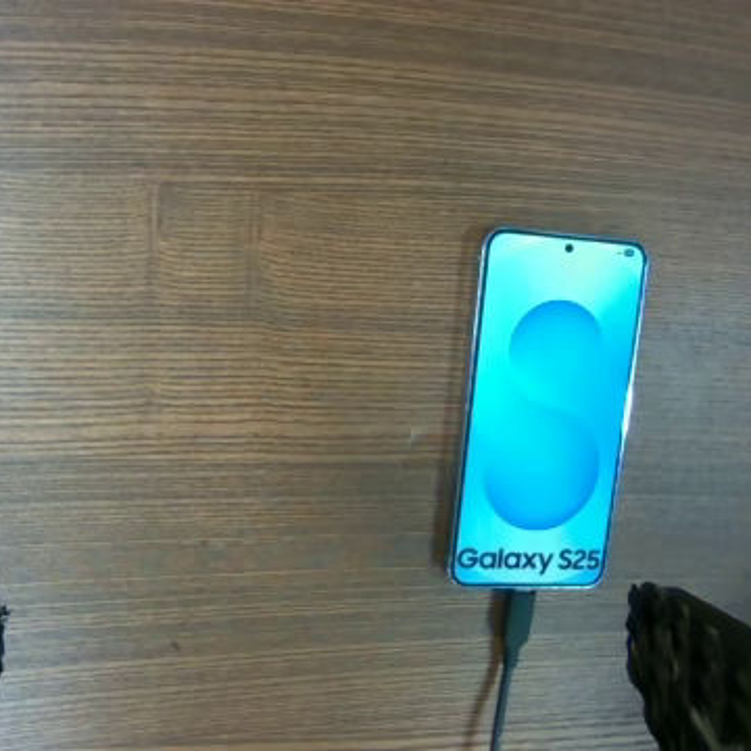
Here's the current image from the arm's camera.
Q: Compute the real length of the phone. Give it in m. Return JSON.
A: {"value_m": 0.144}
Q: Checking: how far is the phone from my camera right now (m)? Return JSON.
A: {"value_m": 0.266}
